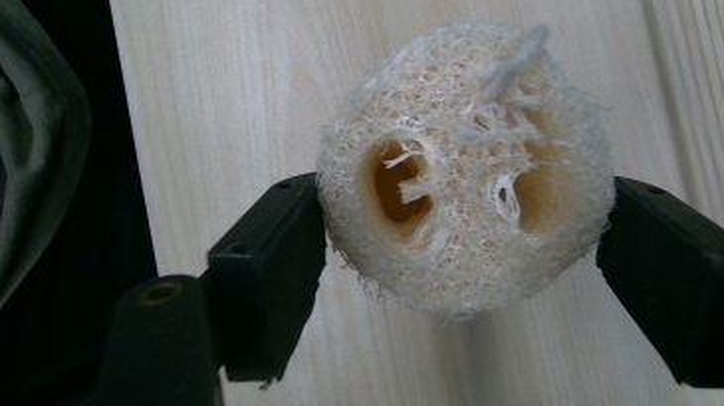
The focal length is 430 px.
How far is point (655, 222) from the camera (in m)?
0.077
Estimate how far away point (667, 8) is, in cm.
16.8
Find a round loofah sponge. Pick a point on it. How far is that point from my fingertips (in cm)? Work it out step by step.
Where the fingertips would meet: at (453, 193), depth ≈ 11.2 cm
Round loofah sponge: at (465, 173), depth ≈ 8.1 cm
Ahead = object depth - fingertip depth = 8.1 - 11.2 = -3.1 cm
Right of the fingertips ≈ 0.0 cm
Down from the fingertips ≈ -0.6 cm
Total distance = sqrt(ahead^2 + right^2 + down^2) = sqrt((-3.1)^2 + 0.0^2 + (-0.6)^2) = 3.2 cm
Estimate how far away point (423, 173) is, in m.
0.082
